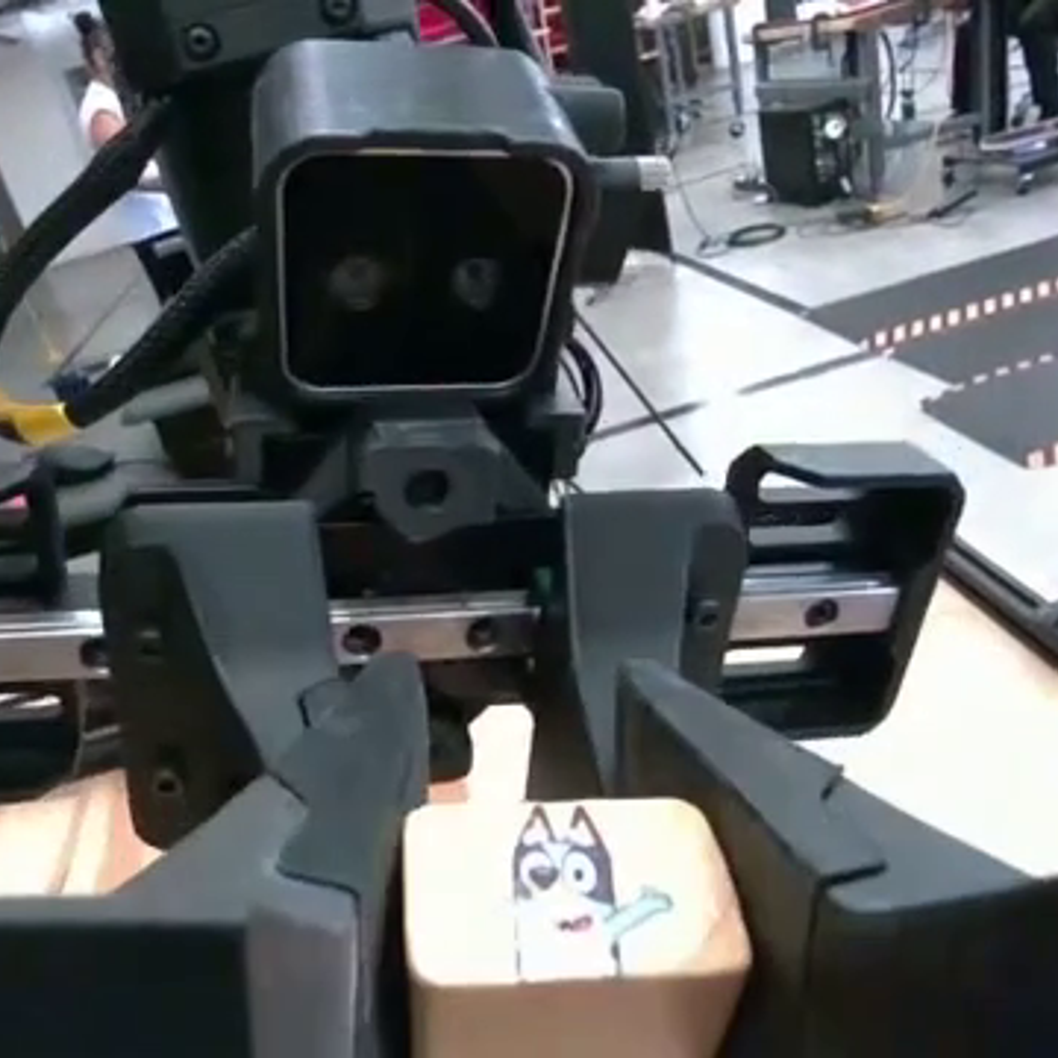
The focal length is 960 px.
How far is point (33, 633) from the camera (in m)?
0.146
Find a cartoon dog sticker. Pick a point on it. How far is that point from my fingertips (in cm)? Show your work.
Where the fingertips would meet: at (525, 697), depth ≈ 10.9 cm
Cartoon dog sticker: at (574, 886), depth ≈ 7.1 cm
Forward = object depth - fingertip depth = 7.1 - 10.9 = -3.8 cm
Right of the fingertips ≈ 0.0 cm
Down from the fingertips ≈ 0.8 cm
Distance = √(forward² + right² + down²) = √((-3.8)² + 0.0² + 0.8²) = 3.9 cm
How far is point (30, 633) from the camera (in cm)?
14.6
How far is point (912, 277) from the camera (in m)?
3.324
